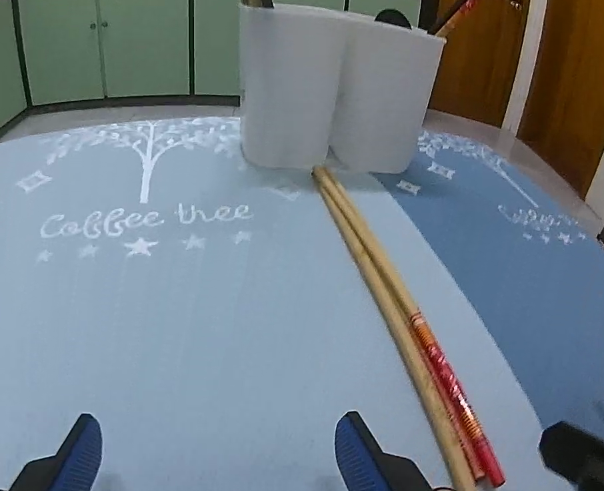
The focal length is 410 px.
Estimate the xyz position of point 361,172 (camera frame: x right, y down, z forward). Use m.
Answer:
(0.048, -0.058, 0.321)

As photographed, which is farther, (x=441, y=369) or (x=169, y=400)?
(x=441, y=369)

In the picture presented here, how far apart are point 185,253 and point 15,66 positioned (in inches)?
86.59

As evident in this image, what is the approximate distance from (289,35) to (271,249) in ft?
0.463

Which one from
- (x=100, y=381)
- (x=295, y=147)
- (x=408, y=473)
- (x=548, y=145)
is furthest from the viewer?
(x=548, y=145)

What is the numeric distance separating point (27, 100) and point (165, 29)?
87.1 centimetres

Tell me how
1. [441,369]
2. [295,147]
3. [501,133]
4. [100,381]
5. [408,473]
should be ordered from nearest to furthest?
[408,473] < [100,381] < [441,369] < [295,147] < [501,133]

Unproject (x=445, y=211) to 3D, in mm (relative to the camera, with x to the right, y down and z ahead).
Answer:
(109, -28, 295)

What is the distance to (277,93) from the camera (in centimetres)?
26.9

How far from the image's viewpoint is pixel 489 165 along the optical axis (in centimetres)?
40.3

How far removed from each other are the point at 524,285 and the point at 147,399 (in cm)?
23.2

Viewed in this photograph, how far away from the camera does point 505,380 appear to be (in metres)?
0.174

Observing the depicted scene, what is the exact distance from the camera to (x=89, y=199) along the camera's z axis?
241 mm

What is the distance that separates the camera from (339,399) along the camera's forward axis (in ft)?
0.503

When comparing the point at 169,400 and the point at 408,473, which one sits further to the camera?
the point at 169,400

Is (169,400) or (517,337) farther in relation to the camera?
(517,337)

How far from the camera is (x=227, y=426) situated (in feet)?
0.444

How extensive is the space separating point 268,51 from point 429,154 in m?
0.202

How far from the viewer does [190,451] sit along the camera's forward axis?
4.90 inches

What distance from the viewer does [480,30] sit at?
2296mm

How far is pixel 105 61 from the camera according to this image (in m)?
1.769

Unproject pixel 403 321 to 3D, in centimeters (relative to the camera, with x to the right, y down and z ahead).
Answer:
(4.9, 3.4, 18.8)

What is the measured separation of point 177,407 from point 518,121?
10.250 ft
